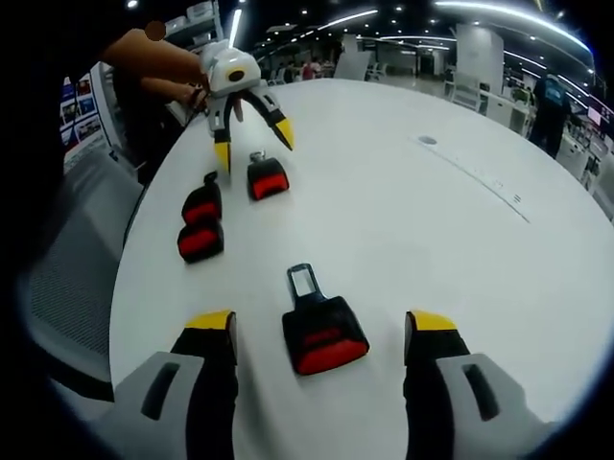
Question: Of the two, the point at (305, 308) and the point at (462, 179), which is closest to the camera?
1. the point at (462, 179) 2. the point at (305, 308)
Answer: 2

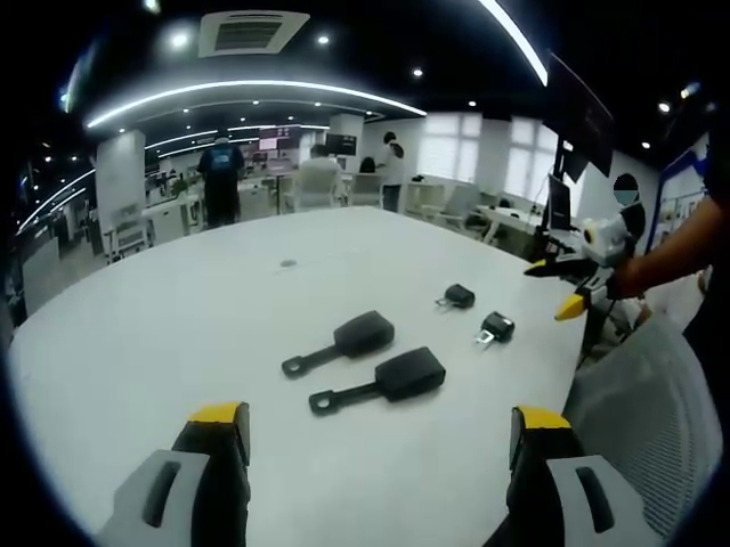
Question: Of the two, the point at (449, 478) and the point at (334, 127), which is closest to the camera?
1. the point at (449, 478) 2. the point at (334, 127)
Answer: 1

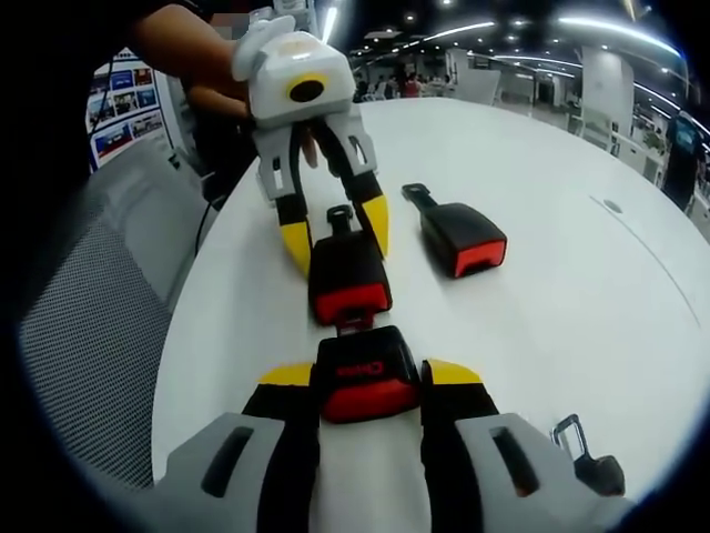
Question: Of the two, the point at (395, 194) and the point at (328, 241), which is closest to the camera?
1. the point at (328, 241) 2. the point at (395, 194)
Answer: 1

